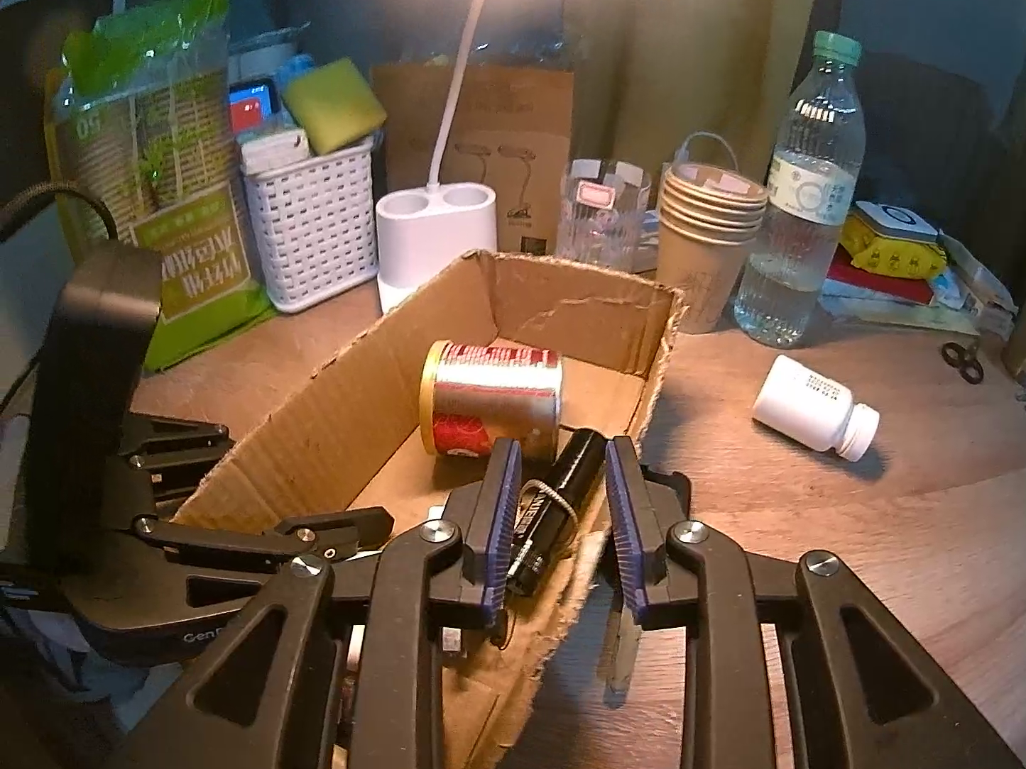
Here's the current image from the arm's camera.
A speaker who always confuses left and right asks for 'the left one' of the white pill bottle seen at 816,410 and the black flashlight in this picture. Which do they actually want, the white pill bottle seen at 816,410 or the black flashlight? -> the white pill bottle
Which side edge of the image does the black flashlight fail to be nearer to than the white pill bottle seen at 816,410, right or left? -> right
